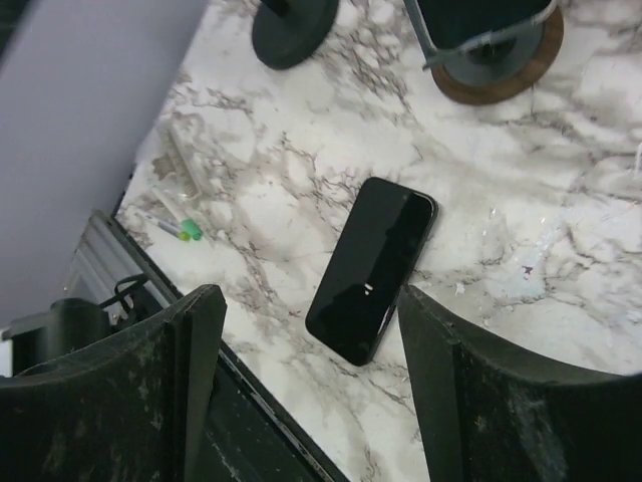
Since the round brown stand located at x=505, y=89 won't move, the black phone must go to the right in the image to meet it.
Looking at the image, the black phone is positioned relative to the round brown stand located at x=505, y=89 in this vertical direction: down.
